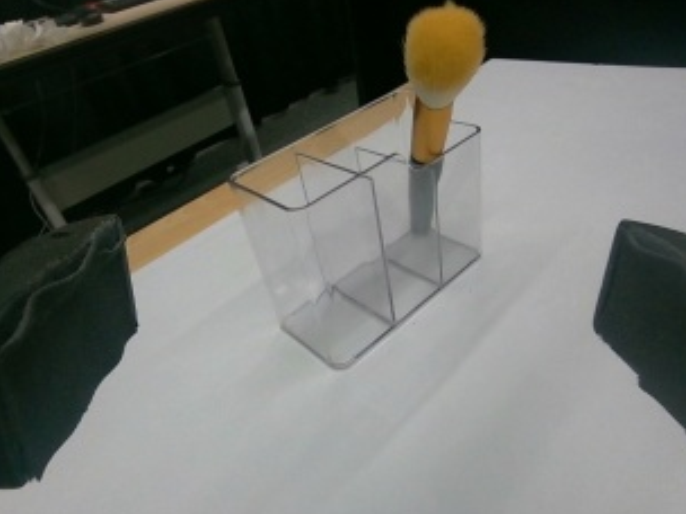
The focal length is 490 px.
Looking at the orange-tipped brush @ (x=429, y=120) and the point at (x=276, y=134), what sits nearer the lens is the orange-tipped brush @ (x=429, y=120).
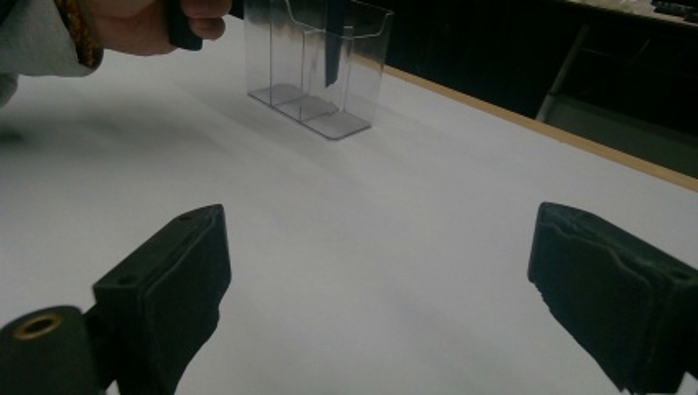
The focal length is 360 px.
Looking at the point at (x=535, y=209) and the point at (x=88, y=183), what sits nearer the lens is the point at (x=88, y=183).
